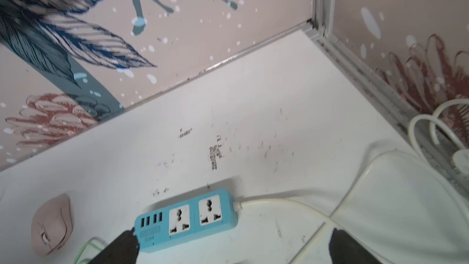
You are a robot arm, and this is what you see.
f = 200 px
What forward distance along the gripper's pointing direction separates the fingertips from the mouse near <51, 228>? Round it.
Looks like 18 cm.
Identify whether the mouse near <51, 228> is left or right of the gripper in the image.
Going by the photo, left.
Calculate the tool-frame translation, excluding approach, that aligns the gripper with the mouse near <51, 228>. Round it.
Move the gripper 33 cm left and 23 cm down.
